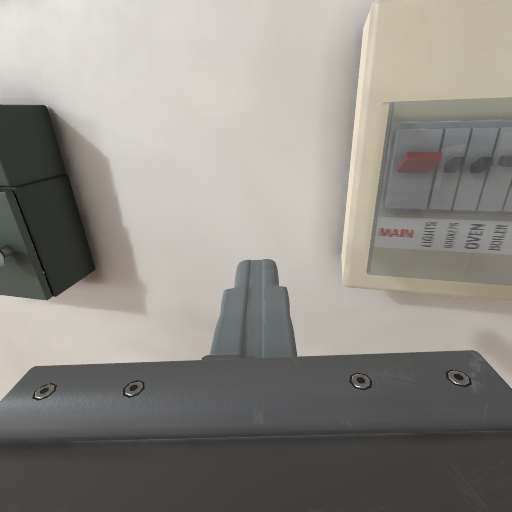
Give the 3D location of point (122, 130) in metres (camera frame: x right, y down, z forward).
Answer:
(-0.164, -0.154, 0.377)

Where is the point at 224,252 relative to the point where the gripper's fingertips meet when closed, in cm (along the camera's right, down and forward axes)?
(-4.4, -1.6, 25.5)

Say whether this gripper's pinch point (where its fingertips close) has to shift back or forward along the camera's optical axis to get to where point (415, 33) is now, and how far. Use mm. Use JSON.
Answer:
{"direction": "forward", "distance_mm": 55}

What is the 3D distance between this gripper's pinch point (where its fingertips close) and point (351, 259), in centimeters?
16.7

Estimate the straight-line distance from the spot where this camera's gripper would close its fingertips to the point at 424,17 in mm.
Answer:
218

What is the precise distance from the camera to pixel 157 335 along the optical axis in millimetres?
518

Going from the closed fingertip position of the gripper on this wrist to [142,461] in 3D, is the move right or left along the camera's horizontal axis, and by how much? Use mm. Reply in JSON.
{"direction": "left", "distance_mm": 21}

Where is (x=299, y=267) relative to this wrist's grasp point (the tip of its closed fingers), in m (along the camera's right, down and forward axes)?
(0.056, 0.004, 0.240)

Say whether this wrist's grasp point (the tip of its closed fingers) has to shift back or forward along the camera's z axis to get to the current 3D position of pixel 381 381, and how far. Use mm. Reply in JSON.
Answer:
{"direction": "back", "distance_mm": 97}

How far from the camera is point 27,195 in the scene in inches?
14.40

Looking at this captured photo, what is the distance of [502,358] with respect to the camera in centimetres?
39.4

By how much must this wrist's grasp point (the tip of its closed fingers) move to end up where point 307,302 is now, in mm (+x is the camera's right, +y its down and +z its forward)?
(70, 53, 260)

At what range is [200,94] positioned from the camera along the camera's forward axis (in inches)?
13.34

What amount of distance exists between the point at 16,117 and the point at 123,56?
140 millimetres

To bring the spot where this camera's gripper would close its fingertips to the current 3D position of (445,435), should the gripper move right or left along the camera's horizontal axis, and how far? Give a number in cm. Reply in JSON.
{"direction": "right", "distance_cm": 3.3}

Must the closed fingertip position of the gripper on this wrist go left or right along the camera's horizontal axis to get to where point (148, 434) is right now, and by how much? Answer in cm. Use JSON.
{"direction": "left", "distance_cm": 2.2}

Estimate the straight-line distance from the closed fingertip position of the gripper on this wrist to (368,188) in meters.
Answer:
0.161

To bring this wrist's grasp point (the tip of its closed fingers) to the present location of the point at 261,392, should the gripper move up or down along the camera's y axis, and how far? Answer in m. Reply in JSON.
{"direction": "down", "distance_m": 0.019}

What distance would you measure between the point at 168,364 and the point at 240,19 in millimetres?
343

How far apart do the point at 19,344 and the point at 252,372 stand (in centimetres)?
74.2
